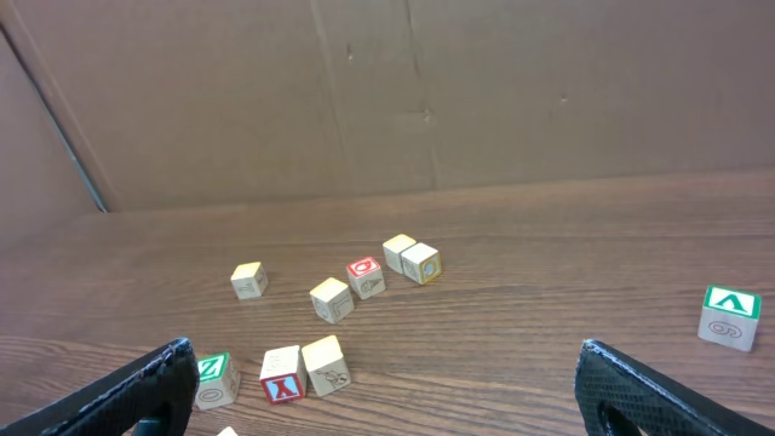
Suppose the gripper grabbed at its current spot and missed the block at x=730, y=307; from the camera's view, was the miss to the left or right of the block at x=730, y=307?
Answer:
left
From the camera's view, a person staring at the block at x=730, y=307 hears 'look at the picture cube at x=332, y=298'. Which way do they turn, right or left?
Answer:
left
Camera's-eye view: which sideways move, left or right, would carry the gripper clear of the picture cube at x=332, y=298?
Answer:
right
